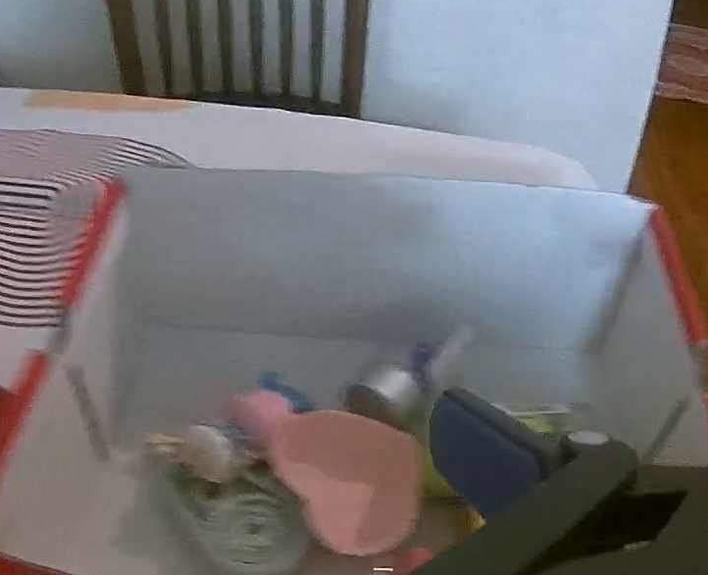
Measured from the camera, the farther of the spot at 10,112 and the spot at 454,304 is the spot at 10,112.
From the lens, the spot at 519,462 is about 4.1 inches away.
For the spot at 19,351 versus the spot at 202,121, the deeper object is the spot at 202,121.
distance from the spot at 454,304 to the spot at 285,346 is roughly 3.9 inches
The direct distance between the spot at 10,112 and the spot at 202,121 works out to 7.2 inches.
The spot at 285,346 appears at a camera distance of 16.3 inches.
